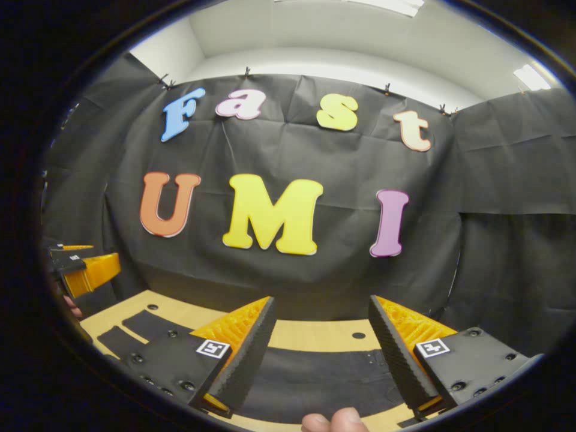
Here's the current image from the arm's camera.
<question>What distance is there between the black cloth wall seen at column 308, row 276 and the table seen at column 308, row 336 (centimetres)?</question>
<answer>about 27.3 centimetres</answer>
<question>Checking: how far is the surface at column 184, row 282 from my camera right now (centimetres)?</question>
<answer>about 70.9 centimetres</answer>
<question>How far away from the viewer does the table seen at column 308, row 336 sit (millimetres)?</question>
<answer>about 591 millimetres</answer>
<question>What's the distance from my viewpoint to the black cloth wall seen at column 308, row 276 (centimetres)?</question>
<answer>about 72.1 centimetres</answer>
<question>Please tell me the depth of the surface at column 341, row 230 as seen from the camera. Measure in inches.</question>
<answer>about 30.1 inches</answer>
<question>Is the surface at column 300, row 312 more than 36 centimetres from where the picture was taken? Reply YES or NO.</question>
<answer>YES</answer>
